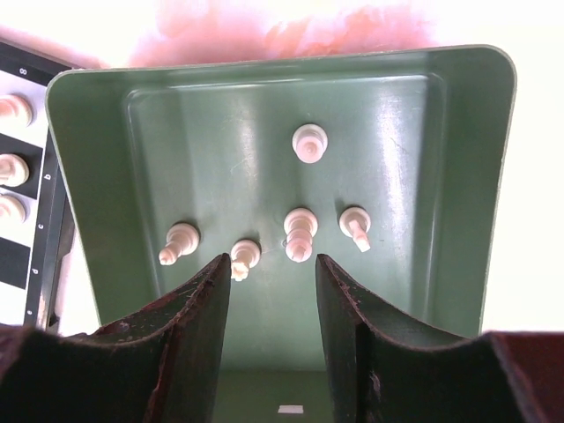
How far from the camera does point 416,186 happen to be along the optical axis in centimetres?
19.5

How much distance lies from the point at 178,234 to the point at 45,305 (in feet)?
0.340

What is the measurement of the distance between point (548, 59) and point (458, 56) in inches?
2.91

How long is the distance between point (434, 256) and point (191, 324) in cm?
16.8

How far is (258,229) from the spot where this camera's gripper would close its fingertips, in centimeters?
6.3

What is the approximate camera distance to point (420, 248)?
20.5 centimetres

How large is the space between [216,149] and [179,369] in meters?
0.146

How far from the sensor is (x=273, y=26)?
6.96 inches

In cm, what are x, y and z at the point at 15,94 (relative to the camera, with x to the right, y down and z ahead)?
(-14.0, -6.3, 18.0)

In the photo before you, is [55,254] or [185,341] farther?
[55,254]

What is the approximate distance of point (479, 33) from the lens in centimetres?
17.1

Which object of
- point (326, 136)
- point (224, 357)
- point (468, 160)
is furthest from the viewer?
point (224, 357)

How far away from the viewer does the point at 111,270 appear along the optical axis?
0.580ft

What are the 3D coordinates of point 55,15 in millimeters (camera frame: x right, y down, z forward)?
(-121, -106, 182)

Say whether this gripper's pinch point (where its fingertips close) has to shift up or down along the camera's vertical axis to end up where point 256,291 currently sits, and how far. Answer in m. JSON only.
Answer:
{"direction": "down", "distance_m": 0.029}

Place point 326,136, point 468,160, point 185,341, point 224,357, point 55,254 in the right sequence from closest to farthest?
point 185,341 → point 468,160 → point 326,136 → point 55,254 → point 224,357

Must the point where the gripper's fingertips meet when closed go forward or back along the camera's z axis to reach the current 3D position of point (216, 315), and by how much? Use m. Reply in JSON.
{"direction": "back", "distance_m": 0.040}

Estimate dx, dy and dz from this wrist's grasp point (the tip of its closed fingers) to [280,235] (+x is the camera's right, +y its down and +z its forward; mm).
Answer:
(3, -7, 61)

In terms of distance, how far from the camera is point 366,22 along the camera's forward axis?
17.3 cm

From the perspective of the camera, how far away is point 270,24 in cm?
17.6

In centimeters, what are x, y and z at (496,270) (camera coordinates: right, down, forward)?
(13.1, 3.5, 20.9)

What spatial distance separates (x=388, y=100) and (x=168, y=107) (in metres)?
0.120

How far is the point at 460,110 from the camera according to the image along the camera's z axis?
17.0cm

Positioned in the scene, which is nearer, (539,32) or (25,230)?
(539,32)

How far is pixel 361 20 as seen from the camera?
0.173 metres

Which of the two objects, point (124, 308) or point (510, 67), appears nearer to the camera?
point (510, 67)

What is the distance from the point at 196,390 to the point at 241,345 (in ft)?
0.522
